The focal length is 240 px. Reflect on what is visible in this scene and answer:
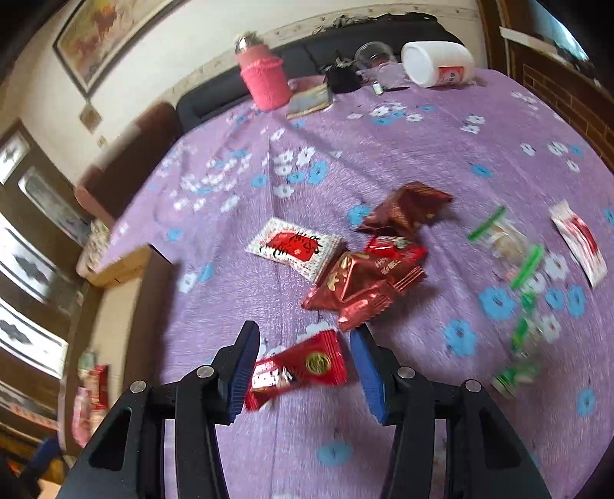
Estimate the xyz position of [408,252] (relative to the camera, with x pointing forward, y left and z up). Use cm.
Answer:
(13.2, -6.4, 0.8)

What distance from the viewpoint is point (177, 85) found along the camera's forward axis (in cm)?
118.7

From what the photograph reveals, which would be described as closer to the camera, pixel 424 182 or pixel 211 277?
pixel 424 182

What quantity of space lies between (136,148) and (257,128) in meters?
1.302

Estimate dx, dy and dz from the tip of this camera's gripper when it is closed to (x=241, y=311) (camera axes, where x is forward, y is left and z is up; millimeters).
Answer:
(45, 49, 1)

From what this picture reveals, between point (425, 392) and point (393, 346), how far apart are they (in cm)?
6.5

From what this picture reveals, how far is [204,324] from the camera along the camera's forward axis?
18.1cm

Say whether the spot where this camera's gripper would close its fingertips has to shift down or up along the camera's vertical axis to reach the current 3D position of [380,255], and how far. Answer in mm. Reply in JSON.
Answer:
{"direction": "up", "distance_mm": 42}

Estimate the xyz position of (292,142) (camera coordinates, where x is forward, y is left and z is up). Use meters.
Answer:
(0.263, 0.012, 0.151)

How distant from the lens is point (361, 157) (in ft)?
0.708

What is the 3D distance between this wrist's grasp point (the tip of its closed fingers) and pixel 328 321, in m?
0.023

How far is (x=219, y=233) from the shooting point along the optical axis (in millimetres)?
230

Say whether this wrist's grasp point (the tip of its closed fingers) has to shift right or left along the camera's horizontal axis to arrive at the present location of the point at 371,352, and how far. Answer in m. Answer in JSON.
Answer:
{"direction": "right", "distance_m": 0.026}

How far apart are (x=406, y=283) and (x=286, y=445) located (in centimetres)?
11.8

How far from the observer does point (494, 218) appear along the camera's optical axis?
11.7cm

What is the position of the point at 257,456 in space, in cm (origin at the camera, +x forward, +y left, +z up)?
(11.2, 2.9, -12.1)

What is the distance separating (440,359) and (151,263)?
259 millimetres

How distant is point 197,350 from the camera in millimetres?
170

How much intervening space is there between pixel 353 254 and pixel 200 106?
63.31 inches

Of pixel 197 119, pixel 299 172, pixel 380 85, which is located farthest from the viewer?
pixel 197 119

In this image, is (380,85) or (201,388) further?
(380,85)

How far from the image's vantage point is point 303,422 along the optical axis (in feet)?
0.385

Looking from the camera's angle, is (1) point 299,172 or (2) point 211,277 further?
(1) point 299,172

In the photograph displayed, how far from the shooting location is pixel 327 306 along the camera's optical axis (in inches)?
5.48

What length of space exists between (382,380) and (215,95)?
1.612 m

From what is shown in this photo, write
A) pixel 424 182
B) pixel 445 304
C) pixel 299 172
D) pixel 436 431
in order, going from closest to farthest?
1. pixel 436 431
2. pixel 445 304
3. pixel 424 182
4. pixel 299 172

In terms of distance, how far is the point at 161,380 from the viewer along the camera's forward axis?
0.166 metres
